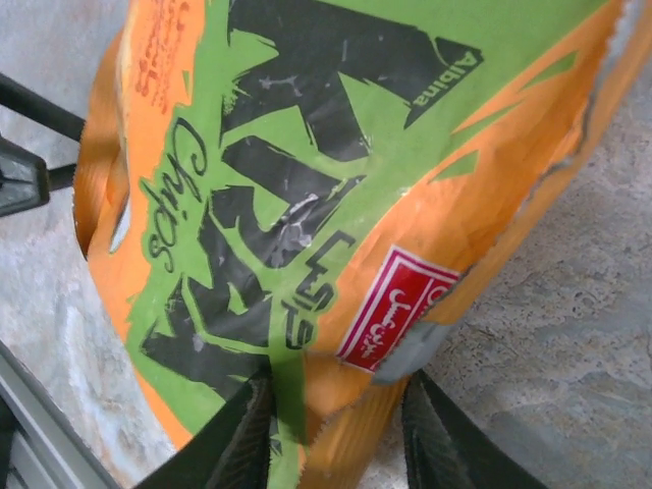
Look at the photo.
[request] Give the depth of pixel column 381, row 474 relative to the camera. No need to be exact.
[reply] Approx. 4 inches.
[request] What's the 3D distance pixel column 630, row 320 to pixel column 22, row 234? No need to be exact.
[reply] Approx. 12 inches.
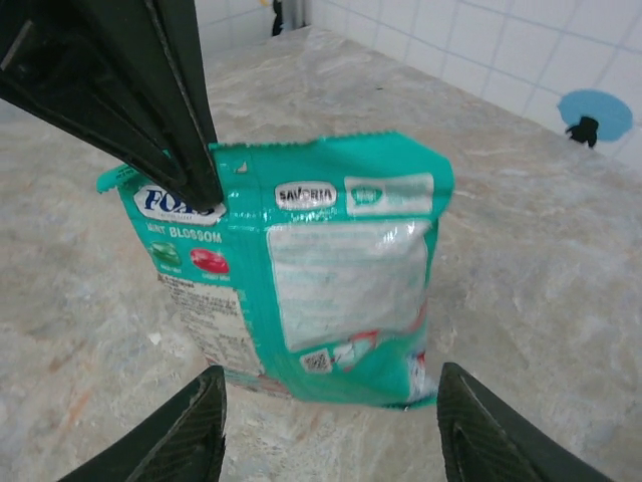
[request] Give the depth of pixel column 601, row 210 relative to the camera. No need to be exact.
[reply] Approx. 17 inches.
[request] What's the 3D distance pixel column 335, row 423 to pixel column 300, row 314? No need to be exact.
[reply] Approx. 6 inches.
